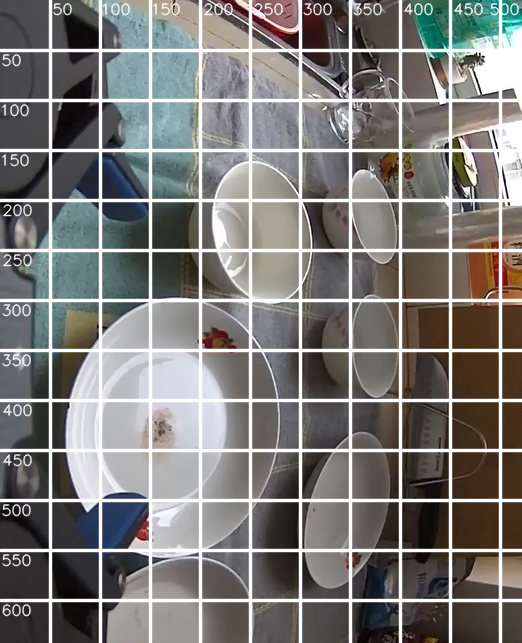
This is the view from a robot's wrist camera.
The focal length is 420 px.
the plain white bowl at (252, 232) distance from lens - 36.3 cm
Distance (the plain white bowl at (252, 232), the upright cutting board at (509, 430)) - 41.6 cm
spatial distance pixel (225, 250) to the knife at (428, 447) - 37.5 cm
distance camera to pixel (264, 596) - 35.5 cm
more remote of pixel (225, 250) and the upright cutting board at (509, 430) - the upright cutting board at (509, 430)
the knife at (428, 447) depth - 50.7 cm
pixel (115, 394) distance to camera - 26.4 cm
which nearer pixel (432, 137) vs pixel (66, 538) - pixel (66, 538)
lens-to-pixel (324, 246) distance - 46.2 cm
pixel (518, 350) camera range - 47.1 cm
